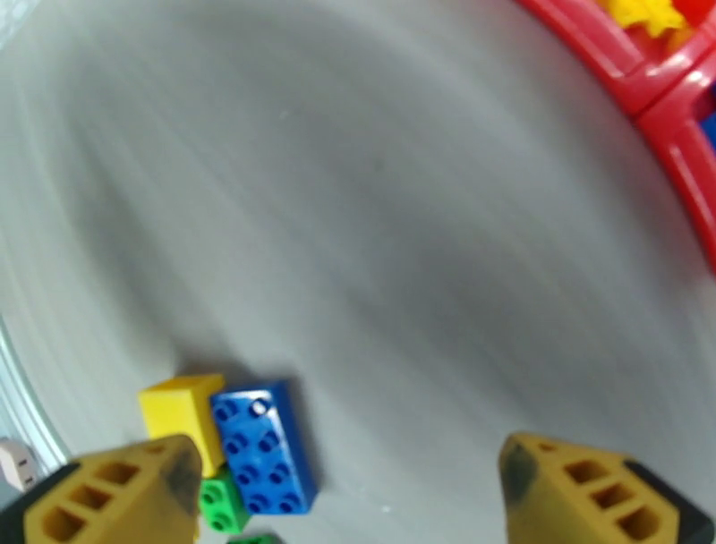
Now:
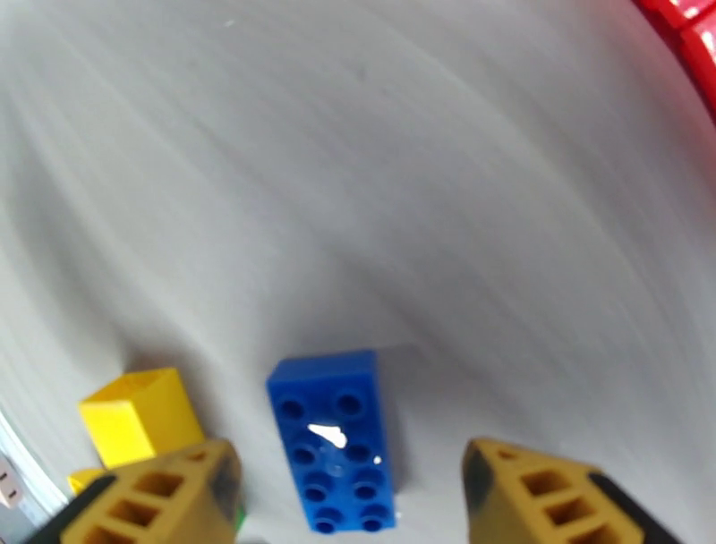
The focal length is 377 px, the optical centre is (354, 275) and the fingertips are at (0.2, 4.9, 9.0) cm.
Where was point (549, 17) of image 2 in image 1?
[528, 119]
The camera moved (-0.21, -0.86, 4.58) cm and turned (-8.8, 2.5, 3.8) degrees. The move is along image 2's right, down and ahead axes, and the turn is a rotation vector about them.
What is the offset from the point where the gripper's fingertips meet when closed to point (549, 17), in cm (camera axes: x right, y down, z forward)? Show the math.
Match in image 1: (528, 119)
Lens distortion: too large to triangulate
Estimated depth ≈ 9.5 cm
Right of the camera ≈ 7.1 cm
Down from the camera ≈ -9.4 cm
Offset = (right, down, depth) − fingertips = (7.1, -9.4, 9.5) − (0.2, 4.9, 9.0) = (6.9, -14.3, 0.5) cm
Between the fingers? no
